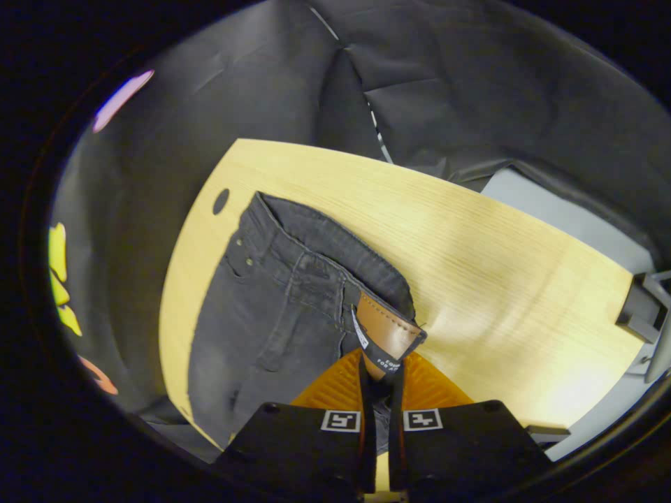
How far would I have to move to get from the surface at column 446, row 295 to the surface at column 316, row 114 in a straight line? No need to be exact. Say it as you would aloud.
=> Five hundred ninety-seven millimetres.
Hey, which is nearer the camera, the surface at column 199, row 176 or the surface at column 512, row 321?
=> The surface at column 512, row 321.
distance camera the surface at column 554, row 269
No need to be exact. Say it as you would aloud.
=> One hundred eight millimetres.
need distance the surface at column 396, row 283 to the surface at column 554, row 269
No need to be exact. Say it as you would aloud.
=> One hundred thirty millimetres.
the depth at the surface at column 523, row 378? No need to be exact. Say it as you would aloud.
=> Ninety-nine millimetres.
Can you tell how far the surface at column 446, row 295 is from the camera? No need to be exact. Say it as you would aloud.
=> One hundred fifty-one millimetres.
